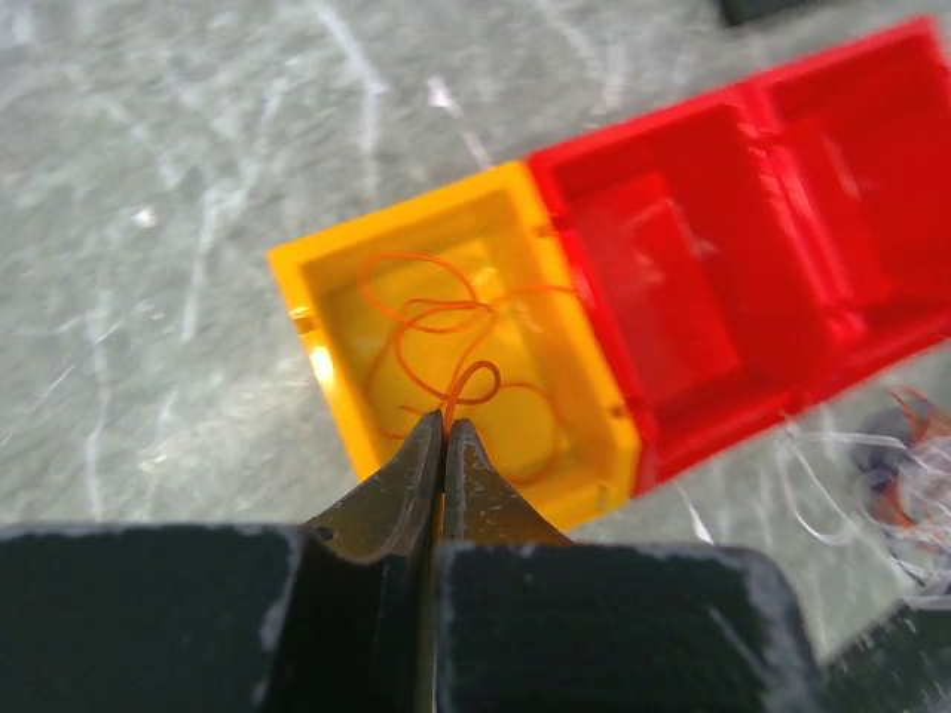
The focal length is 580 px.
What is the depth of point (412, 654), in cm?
6.6
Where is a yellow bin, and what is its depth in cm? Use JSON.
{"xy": [556, 430], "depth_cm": 33.6}
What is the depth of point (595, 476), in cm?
30.1
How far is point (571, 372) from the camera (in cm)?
28.3
